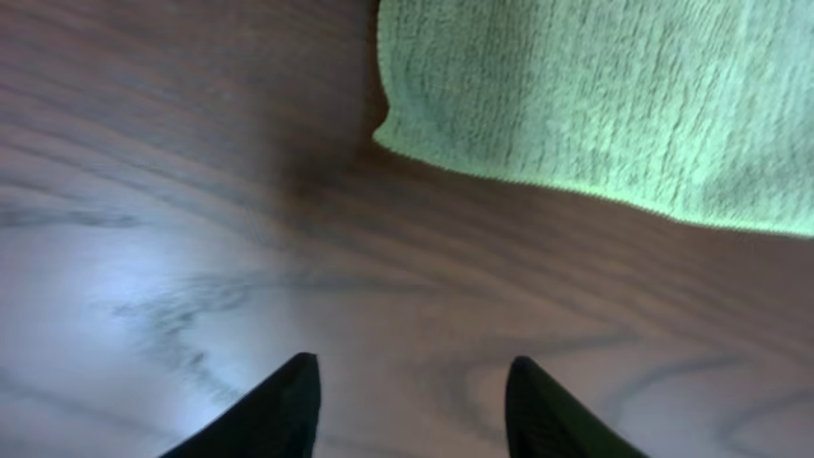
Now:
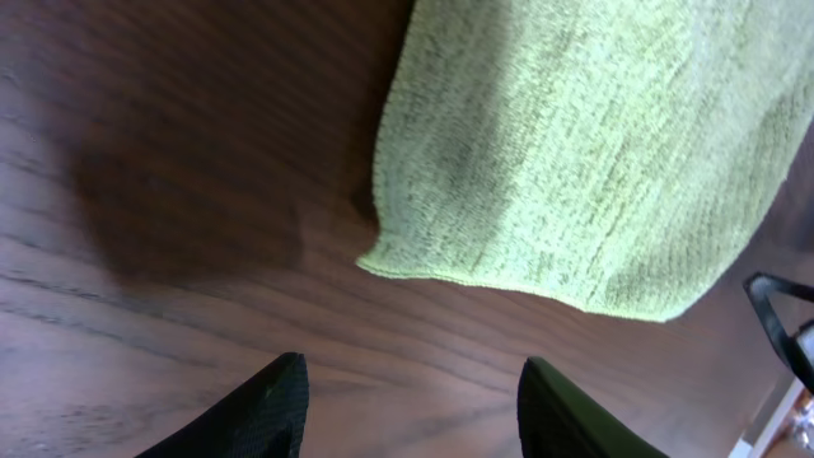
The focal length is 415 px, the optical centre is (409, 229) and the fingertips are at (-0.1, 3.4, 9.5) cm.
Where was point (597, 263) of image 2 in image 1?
[671, 160]
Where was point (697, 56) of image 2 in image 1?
out of view
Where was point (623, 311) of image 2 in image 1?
[735, 219]
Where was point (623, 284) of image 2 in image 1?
[727, 188]
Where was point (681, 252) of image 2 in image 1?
[808, 147]
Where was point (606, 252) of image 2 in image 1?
[679, 146]
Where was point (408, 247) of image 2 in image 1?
[422, 126]
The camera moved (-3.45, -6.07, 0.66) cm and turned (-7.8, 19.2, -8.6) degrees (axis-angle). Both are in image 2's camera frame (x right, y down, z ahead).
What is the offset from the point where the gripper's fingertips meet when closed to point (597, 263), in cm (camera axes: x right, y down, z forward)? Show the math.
Same point in image 1: (671, 160)
Lens distortion: small
Without the rotation = (671, 160) rotated by (7.8, -19.2, 8.6) degrees = (519, 140)
Parallax in y = 140 - 263 = -123 px
Pixels from centre = 140 - 229 = -89 px
Depth = (focal length * move down - pixels from centre * move ahead) / parallax = (415 * (-6.07) - (-89) * 0.66) / (-123) = (-2519.05 - (-58.74)) / (-123) = -2460.31 / (-123) = 20.0 cm
Right of the camera = (x - centre x) * depth / focal length = (597 - 409) * 20.0 / 415 = 9.1 cm
Down from the camera = (y - centre y) * depth / focal length = (263 - 229) * 20.0 / 415 = 1.6 cm
Offset = (right, down, depth) - fingertips = (9.1, 1.6, 20.0) - (-0.1, 3.4, 9.5) = (9.2, -1.8, 10.5) cm
Between the fingers? no
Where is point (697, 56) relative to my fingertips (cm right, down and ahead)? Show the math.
Same point in image 1: out of view, so can't triangulate
Depth by eye ≈ 17.8 cm
Right of the camera ≈ 12.5 cm
Down from the camera ≈ -7.5 cm
Offset = (right, down, depth) - fingertips = (12.5, -7.5, 17.8) - (-0.1, 3.4, 9.5) = (12.6, -10.9, 8.3) cm
Between the fingers? no
